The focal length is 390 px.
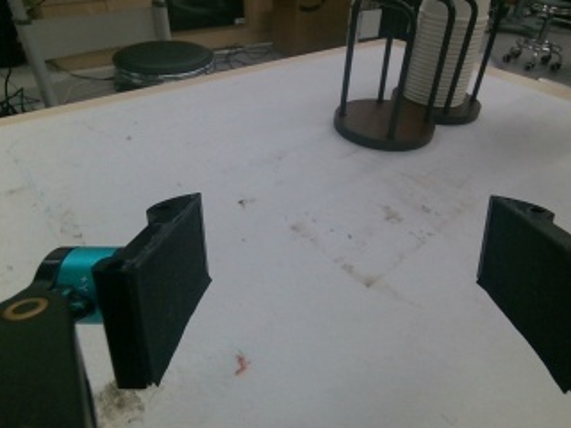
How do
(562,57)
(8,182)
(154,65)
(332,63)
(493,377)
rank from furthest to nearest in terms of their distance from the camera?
(562,57) → (154,65) → (332,63) → (8,182) → (493,377)

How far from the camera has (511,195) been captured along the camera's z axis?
1.059 feet

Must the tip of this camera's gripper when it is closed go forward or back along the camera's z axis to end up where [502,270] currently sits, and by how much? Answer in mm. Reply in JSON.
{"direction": "back", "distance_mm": 19}

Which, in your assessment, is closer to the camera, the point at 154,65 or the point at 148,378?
the point at 148,378

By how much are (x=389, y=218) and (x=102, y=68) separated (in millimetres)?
2317

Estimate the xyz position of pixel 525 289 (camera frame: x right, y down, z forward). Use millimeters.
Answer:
(54, 17, 84)

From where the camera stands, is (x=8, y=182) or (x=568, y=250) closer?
(x=568, y=250)

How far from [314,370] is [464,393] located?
0.075 metres

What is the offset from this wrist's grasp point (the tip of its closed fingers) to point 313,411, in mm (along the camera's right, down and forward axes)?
(-3, 85, 67)

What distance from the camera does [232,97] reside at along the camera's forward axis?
0.471 meters

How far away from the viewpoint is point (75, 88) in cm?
198.6

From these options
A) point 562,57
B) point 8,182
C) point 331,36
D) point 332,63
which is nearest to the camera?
point 8,182

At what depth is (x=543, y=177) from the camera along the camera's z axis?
34.9cm

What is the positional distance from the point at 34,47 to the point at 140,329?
185.6 centimetres

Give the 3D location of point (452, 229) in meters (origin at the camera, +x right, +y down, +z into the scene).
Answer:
(0.126, 0.011, 0.285)

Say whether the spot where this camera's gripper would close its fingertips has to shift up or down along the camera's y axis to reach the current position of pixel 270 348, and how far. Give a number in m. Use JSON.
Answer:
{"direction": "down", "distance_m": 0.063}

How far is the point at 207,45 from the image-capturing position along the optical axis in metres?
2.640

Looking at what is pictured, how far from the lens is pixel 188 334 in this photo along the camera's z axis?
0.693 feet

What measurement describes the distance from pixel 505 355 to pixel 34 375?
0.221m

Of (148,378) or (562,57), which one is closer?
(148,378)

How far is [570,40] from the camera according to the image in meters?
3.288

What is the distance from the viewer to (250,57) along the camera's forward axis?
2.529 metres

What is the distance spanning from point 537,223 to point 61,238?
27.9 centimetres

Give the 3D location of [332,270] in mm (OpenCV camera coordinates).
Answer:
(31, 36, 250)

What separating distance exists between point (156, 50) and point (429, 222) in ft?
4.078

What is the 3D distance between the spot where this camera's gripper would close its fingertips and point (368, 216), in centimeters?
18.9

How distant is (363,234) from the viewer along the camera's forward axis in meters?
0.279
